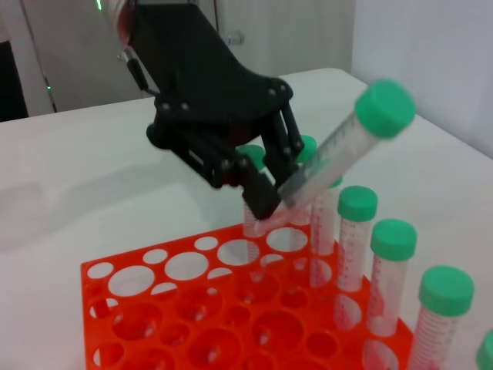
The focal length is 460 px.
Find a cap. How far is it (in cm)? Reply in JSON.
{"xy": [447, 288], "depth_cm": 19.6}
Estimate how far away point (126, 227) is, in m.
0.46
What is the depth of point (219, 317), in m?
0.28
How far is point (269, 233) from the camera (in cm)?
33.9
